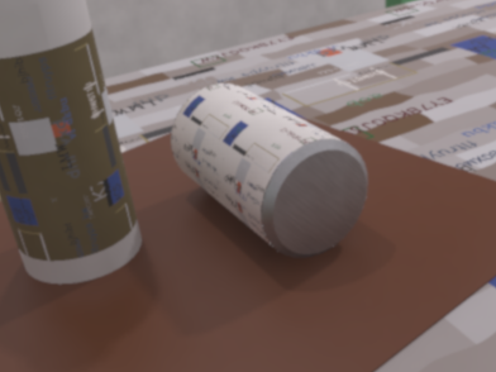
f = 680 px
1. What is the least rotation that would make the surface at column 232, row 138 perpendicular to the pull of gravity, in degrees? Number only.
40
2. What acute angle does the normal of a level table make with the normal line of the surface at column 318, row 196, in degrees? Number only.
90
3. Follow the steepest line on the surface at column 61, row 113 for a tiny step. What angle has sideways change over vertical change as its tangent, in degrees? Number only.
0
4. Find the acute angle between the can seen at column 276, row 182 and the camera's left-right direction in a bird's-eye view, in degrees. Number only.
61
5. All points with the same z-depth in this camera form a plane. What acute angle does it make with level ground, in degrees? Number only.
63
